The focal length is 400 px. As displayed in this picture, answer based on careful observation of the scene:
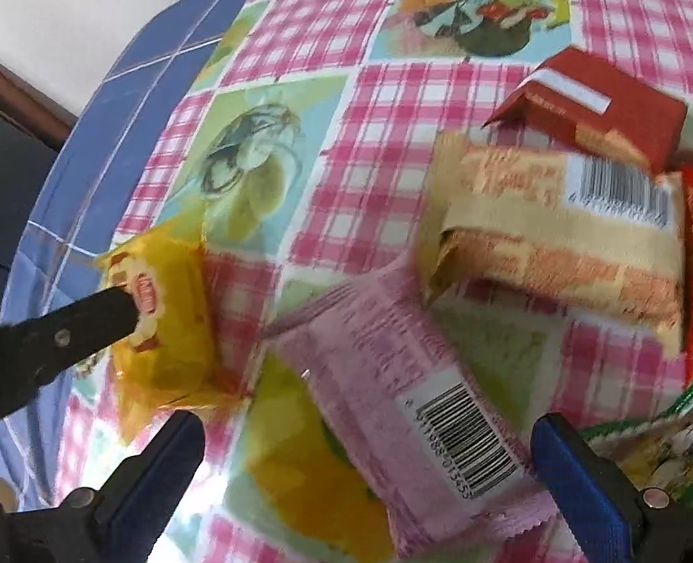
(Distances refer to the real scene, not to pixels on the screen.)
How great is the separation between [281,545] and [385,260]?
0.131 meters

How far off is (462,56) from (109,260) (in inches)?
8.07

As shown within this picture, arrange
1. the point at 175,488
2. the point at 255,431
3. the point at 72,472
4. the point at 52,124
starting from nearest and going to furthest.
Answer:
the point at 175,488, the point at 255,431, the point at 72,472, the point at 52,124

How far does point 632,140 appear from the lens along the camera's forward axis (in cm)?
10.9

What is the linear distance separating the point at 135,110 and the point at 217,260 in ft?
0.825

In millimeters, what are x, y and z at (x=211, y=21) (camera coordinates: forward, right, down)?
(333, -145, -274)

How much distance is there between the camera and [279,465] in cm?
15.3

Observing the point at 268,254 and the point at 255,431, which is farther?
the point at 268,254

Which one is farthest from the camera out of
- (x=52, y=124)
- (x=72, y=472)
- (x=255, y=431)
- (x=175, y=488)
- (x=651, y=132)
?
(x=52, y=124)

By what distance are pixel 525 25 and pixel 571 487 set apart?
21.6cm

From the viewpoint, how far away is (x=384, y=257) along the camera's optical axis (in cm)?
16.3

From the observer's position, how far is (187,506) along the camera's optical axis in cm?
16.5

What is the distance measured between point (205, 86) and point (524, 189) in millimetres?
269

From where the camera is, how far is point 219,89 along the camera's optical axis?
263 mm

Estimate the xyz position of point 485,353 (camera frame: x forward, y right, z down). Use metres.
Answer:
(0.134, 0.050, 0.026)

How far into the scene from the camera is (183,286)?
0.560ft

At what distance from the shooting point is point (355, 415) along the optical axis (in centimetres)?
11.1

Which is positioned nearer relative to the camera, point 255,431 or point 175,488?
point 175,488

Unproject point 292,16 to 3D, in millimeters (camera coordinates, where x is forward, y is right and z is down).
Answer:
(258, -44, -208)

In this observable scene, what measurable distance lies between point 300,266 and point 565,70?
0.145 metres

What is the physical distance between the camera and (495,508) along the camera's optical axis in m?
0.092

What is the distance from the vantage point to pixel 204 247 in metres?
0.210

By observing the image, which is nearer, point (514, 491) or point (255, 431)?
point (514, 491)
